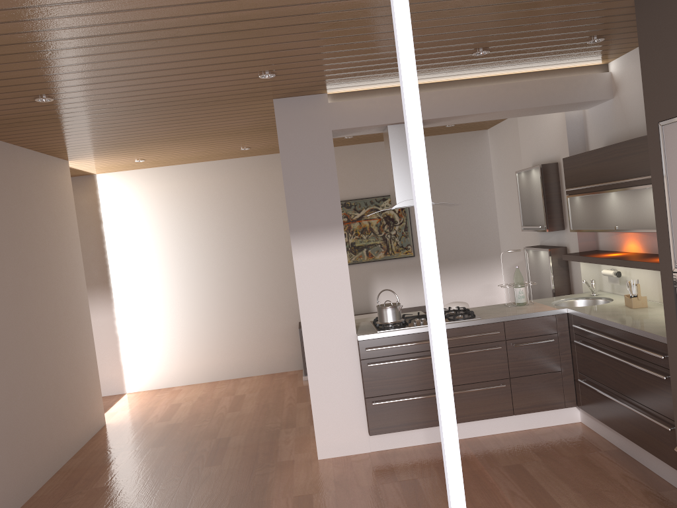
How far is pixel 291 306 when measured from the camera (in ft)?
23.9

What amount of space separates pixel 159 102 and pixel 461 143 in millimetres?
4354

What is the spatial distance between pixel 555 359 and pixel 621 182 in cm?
140

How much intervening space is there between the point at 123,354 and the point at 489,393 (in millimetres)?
4699

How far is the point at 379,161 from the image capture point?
287 inches

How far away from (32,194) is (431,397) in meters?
3.71

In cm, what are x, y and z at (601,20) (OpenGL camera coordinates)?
(150, 133, -334)

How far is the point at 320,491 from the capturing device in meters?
3.88

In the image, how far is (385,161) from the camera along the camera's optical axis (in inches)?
287

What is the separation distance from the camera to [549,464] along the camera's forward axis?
3858 mm

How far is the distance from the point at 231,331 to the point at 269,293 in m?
0.66

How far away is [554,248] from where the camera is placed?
17.1 ft

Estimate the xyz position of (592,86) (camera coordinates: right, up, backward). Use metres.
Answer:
(1.91, 1.26, -4.42)

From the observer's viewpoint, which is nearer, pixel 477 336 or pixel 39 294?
pixel 477 336

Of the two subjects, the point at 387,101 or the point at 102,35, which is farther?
the point at 387,101

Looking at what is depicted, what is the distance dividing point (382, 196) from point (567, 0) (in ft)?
14.6

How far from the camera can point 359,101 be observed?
4.32 meters

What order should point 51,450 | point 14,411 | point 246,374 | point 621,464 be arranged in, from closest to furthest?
point 621,464, point 14,411, point 51,450, point 246,374

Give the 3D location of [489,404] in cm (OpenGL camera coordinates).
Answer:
(113, -113, -439)

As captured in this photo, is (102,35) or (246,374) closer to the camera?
(102,35)

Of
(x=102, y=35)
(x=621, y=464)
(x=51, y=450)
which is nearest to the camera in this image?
(x=102, y=35)

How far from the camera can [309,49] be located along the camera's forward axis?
3.20 metres

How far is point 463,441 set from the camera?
442cm
